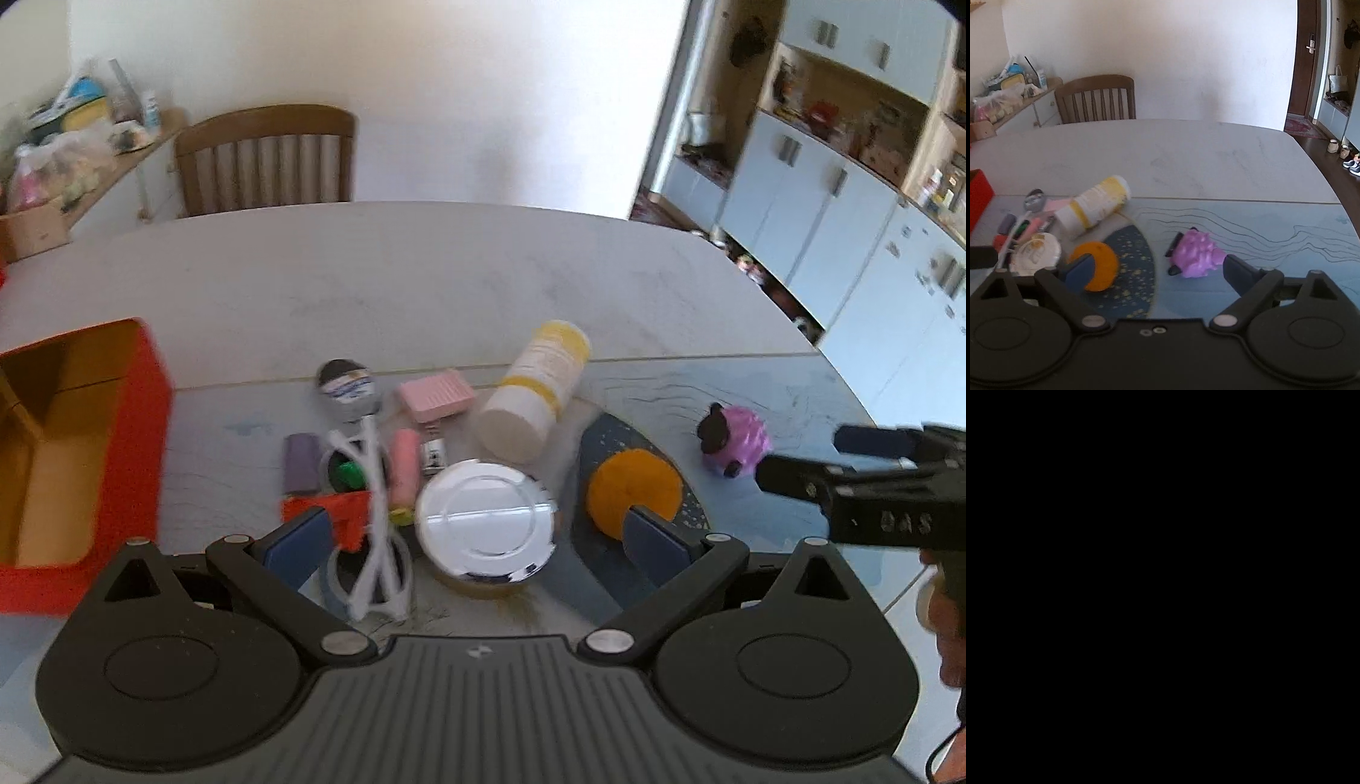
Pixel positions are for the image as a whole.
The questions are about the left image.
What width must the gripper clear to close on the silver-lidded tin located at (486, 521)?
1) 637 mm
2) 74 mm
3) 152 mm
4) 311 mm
2) 74 mm
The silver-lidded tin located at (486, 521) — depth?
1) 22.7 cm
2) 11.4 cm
1) 22.7 cm
